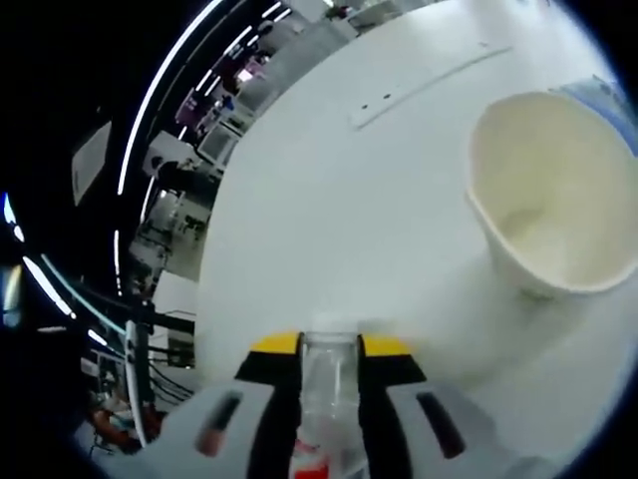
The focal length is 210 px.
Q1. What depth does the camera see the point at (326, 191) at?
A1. 21.5 cm.

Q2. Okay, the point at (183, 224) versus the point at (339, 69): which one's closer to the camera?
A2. The point at (339, 69).

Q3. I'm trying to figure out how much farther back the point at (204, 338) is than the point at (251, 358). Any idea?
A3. 23.0 cm.

